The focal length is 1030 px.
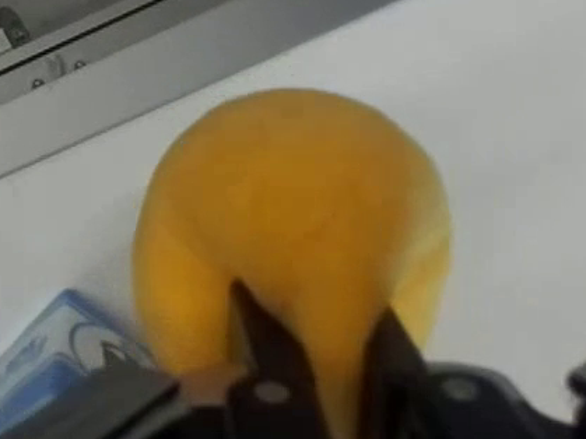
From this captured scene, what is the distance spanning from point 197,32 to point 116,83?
1.67 inches

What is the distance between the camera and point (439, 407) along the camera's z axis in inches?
5.09

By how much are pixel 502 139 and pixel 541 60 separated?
0.021m

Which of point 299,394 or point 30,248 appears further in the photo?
point 30,248

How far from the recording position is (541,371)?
27.4 cm

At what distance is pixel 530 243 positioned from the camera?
267mm

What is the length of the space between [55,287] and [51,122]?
22.7 cm

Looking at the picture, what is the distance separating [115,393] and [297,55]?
0.141 meters

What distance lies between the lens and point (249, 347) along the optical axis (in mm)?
146

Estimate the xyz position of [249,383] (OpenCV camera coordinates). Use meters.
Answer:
(-0.006, 0.021, 0.131)

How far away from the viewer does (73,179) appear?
239 mm

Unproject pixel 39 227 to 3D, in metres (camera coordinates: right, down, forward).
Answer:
(-0.061, 0.002, 0.240)

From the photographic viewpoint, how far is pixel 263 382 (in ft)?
0.428

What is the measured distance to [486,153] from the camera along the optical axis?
26.0 cm

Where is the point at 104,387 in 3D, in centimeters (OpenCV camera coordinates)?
(-2.3, 2.1, 12.3)

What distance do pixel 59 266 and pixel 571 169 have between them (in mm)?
128

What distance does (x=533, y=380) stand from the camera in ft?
0.900

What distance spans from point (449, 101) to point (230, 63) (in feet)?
0.709

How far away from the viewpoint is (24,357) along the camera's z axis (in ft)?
0.763
